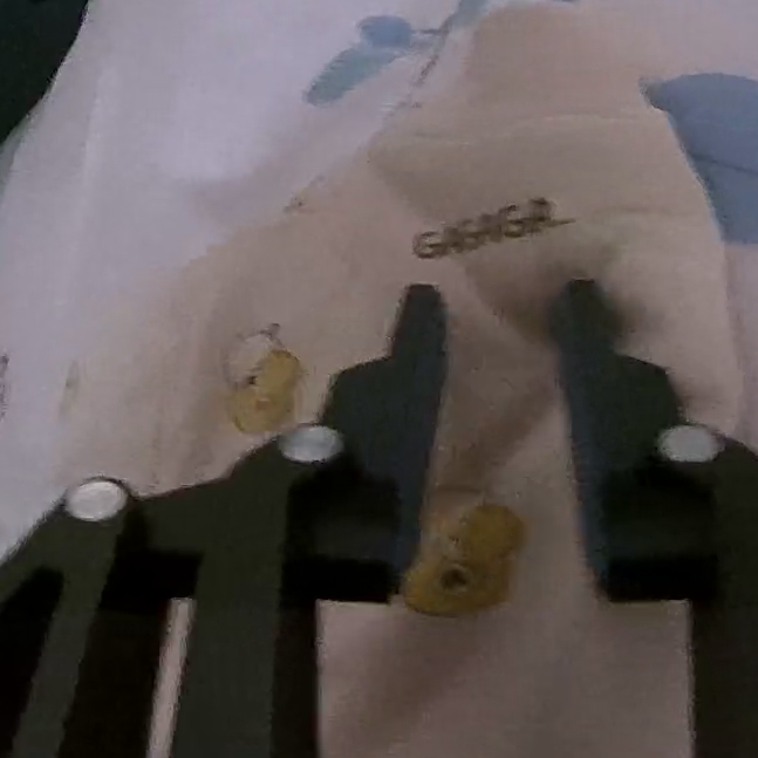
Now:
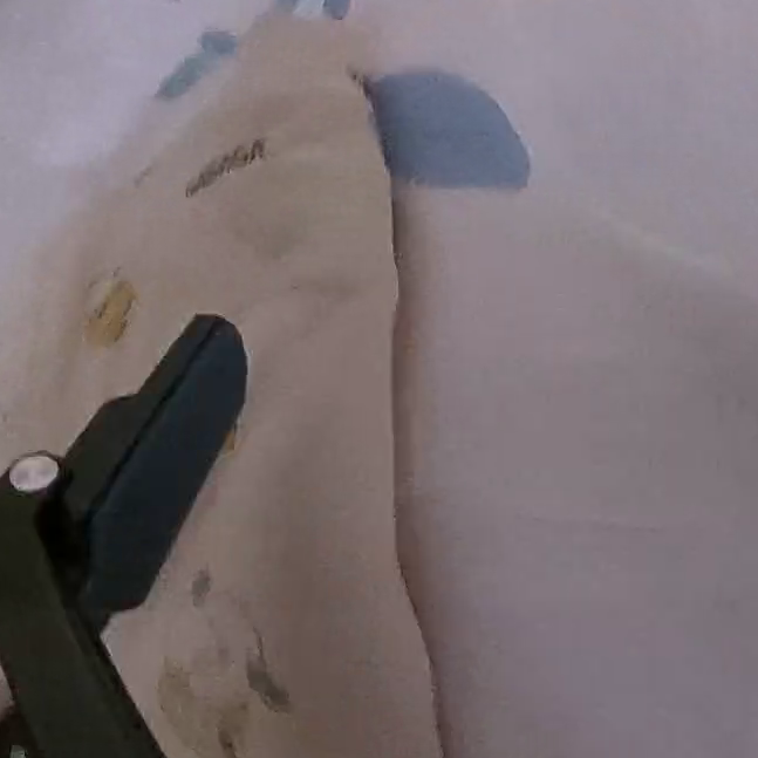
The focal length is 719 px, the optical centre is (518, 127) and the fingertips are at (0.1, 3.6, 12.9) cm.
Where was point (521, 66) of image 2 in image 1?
out of view
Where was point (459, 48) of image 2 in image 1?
out of view
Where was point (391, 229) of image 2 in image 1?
[728, 307]
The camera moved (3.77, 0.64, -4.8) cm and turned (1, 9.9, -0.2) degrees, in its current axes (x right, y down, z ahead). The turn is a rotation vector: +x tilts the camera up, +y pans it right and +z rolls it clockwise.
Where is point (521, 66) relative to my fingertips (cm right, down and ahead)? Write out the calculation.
In image 1: out of view, so can't triangulate
Estimated depth: about 17.5 cm
Right of the camera = (x - centre x) * depth / focal length = (521 - 518) * 17.5 / 719 = 0.1 cm
Down from the camera = (y - centre y) * depth / focal length = (66 - 127) * 17.5 / 719 = -1.5 cm
Offset = (right, down, depth) - fingertips = (0.1, -1.5, 17.5) - (0.1, 3.6, 12.9) = (0.0, -5.1, 4.6) cm
Between the fingers? no
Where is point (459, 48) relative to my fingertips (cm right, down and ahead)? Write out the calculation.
In image 1: out of view, so can't triangulate
Estimated depth: about 18.7 cm
Right of the camera = (x - centre x) * depth / focal length = (459 - 518) * 18.7 / 719 = -1.5 cm
Down from the camera = (y - centre y) * depth / focal length = (48 - 127) * 18.7 / 719 = -2.1 cm
Offset = (right, down, depth) - fingertips = (-1.5, -2.1, 18.7) - (0.1, 3.6, 12.9) = (-1.6, -5.7, 5.8) cm
Between the fingers? no
